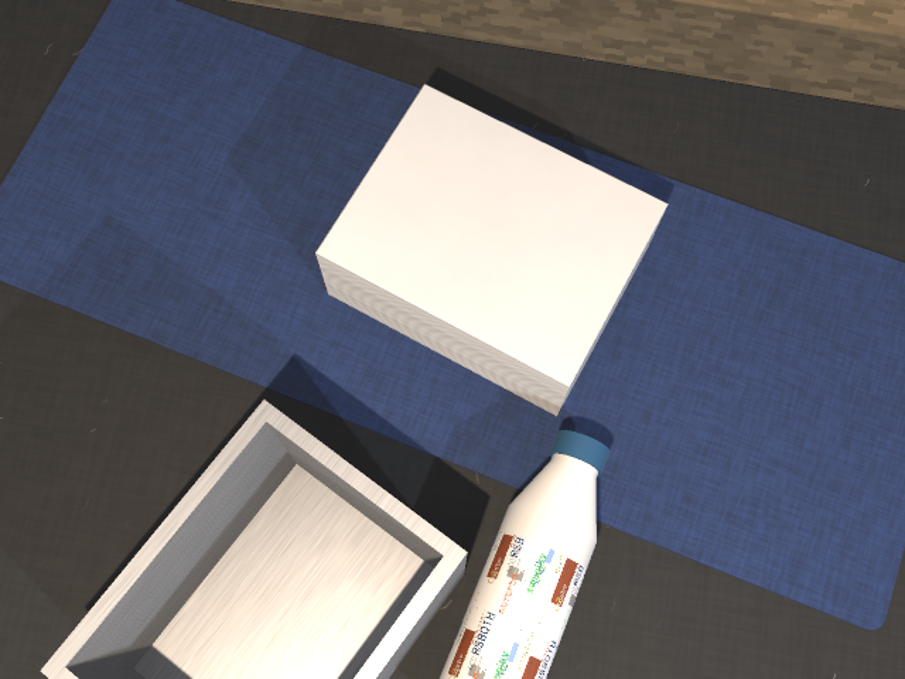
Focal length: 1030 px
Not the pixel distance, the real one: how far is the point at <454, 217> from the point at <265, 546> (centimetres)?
20.6 centimetres
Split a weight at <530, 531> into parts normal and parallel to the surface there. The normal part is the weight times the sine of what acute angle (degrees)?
67 degrees
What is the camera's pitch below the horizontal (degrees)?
72 degrees
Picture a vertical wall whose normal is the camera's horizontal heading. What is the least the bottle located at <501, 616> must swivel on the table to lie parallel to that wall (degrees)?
67 degrees
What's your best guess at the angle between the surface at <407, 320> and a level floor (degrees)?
90 degrees
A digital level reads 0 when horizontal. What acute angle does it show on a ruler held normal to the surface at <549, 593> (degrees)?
66 degrees
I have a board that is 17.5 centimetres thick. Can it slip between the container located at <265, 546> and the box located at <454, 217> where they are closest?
no
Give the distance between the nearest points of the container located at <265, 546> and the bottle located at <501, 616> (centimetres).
0.9 centimetres
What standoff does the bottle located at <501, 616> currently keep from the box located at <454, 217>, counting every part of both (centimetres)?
1.5 centimetres
